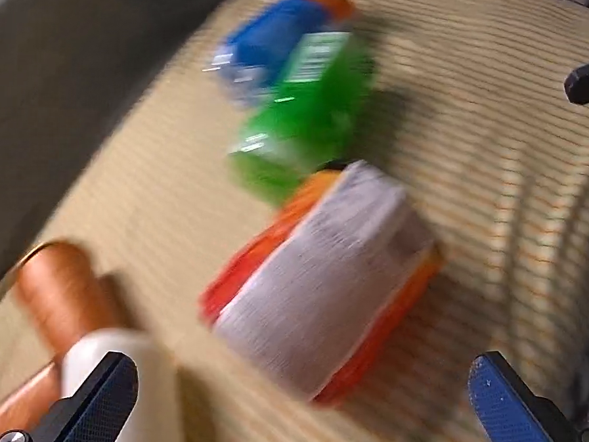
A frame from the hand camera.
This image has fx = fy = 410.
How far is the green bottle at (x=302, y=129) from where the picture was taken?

22.4 centimeters

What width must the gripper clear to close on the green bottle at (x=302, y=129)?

5.7 centimeters

